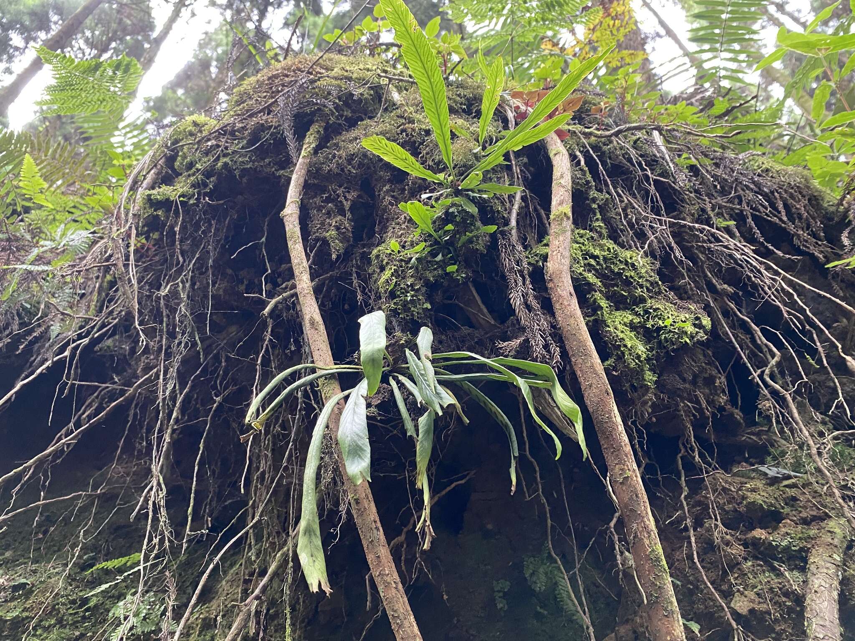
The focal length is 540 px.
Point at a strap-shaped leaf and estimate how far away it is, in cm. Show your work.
Pixel: (310, 508)
Endpoints: (309, 588), (332, 397)
Span in the image = √((332 - 309)² + (588 - 397)²) = 192 px
Actual span ≈ 22.9 cm
Distance from the camera = focal length · actual span / span in the image = 540 · 22.9 / 192 = 64.4 cm
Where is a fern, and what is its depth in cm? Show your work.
Pixel: (89, 84)
Endpoints: (48, 86), (137, 84)
Span in the image = √((137 - 48)² + (86 - 84)²) = 89 px
Actual span ≈ 22.0 cm
Distance from the camera = focal length · actual span / span in the image = 540 · 22.0 / 89 = 133.5 cm
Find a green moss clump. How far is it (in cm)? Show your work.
Pixel: (629, 306)
Endpoints: (573, 230), (669, 352)
Span in the image = √((669 - 573)² + (352 - 230)²) = 155 px
Actual span ≈ 26.2 cm
Distance from the camera = focal length · actual span / span in the image = 540 · 26.2 / 155 = 91.3 cm
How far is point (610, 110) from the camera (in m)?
1.215
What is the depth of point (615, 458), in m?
0.775
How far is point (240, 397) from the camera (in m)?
1.171
